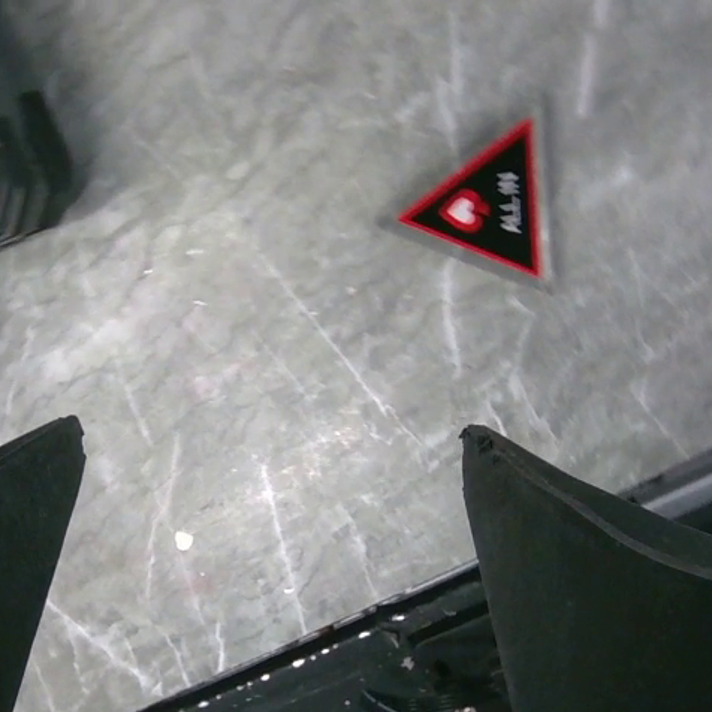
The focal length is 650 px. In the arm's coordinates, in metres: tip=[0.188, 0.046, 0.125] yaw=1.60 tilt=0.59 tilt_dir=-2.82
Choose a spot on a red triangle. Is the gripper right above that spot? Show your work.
Red triangle: pixel (479, 213)
Where the gripper would land: (336, 314)
Gap right in the image ≈ 0.052 m
Gap up in the image ≈ 0.041 m
Image right, in the arm's axes = (cos(yaw), sin(yaw)) = (cos(1.60), sin(1.60)) = (-0.029, 1.000)
Image up, in the arm's axes = (-sin(yaw), cos(yaw)) = (-1.000, -0.029)
Move = gap right * image right + gap up * image up = 0.052 * (-0.029, 1.000) + 0.041 * (-1.000, -0.029) = (-0.043, 0.051) m
Goal = tip + move = (0.188, 0.046) + (-0.043, 0.051) = (0.145, 0.097) m
Length of the move = sqrt((-0.043)^2 + 0.051^2) = 0.067 m
Lined up (within 0.02 m)? 0.067 >= 0.02, so no
